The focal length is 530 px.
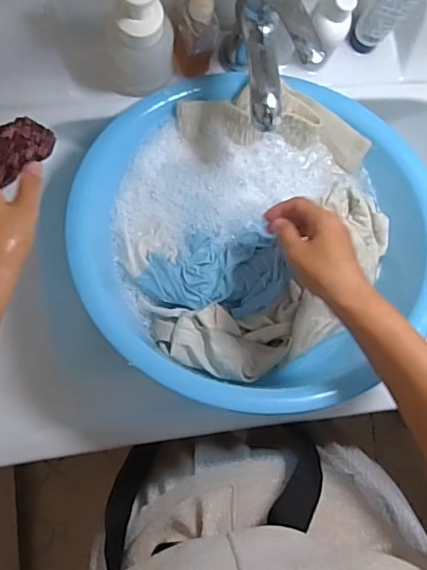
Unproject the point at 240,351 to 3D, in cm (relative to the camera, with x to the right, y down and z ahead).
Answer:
(2.9, 6.9, 56.1)

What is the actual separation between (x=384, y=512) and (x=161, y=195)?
0.383 metres

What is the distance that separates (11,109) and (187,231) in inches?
9.27

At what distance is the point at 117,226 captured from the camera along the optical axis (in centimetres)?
57.3

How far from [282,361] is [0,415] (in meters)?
0.291

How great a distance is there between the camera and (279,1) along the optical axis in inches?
17.62

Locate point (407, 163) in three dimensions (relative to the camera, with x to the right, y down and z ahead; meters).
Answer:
(0.208, -0.131, 0.562)

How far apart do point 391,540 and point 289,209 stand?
11.69 inches

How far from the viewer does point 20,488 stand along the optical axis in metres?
1.335

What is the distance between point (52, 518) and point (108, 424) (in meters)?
0.930

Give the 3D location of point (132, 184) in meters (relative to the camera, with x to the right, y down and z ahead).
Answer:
(-0.087, -0.110, 0.574)

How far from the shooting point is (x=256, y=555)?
29.7 cm

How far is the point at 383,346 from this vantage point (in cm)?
40.8

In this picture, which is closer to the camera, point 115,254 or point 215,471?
point 215,471

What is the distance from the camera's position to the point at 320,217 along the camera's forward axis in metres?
0.464

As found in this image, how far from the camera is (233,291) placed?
0.566m

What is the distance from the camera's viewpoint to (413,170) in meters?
0.559

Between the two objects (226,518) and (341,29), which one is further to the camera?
(341,29)

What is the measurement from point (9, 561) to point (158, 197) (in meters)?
1.133

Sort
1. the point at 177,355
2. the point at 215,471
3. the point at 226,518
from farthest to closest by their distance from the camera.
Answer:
the point at 177,355
the point at 215,471
the point at 226,518

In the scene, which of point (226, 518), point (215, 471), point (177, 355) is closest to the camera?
point (226, 518)

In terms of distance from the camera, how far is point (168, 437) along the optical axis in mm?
579

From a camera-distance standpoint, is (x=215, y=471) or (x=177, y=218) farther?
(x=177, y=218)
